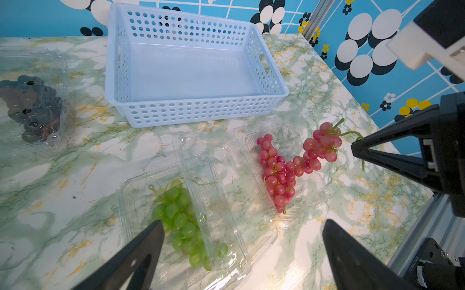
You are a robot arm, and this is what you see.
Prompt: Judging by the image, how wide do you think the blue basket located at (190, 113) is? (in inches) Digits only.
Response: 13.7

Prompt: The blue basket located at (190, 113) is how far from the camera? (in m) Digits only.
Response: 0.324

